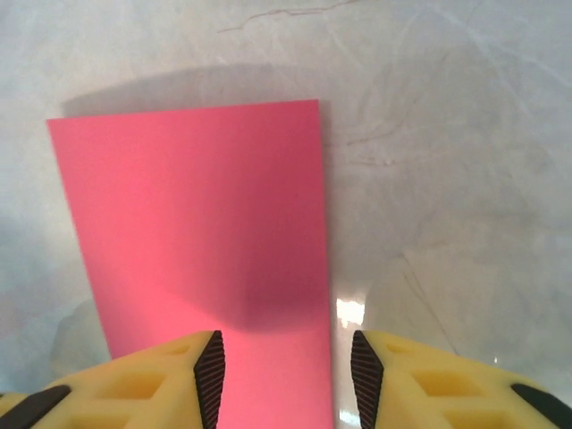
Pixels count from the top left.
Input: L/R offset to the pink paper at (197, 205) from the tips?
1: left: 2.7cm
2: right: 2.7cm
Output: 1
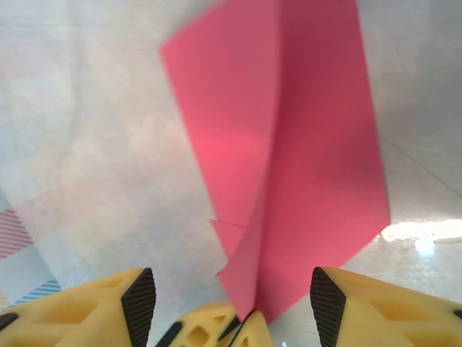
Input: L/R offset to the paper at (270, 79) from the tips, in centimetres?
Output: Right: 1.6cm.
